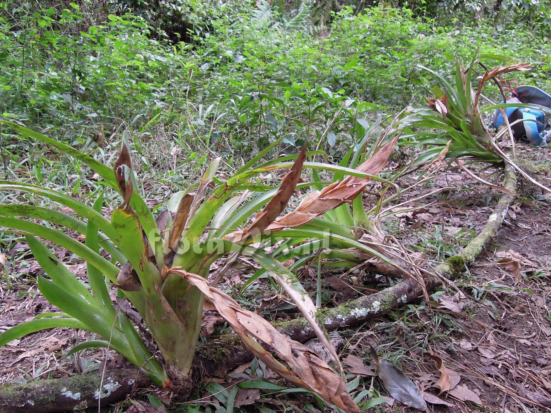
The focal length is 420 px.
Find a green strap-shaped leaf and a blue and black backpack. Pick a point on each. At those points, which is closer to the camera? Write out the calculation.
Green strap-shaped leaf: pixel (25, 331), depth ≈ 69.1 cm
Blue and black backpack: pixel (527, 116), depth ≈ 208.2 cm
Comparison: 69.1 < 208.2
Closer to the camera: green strap-shaped leaf
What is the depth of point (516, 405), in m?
0.772
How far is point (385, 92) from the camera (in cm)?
237.0
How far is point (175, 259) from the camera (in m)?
0.677
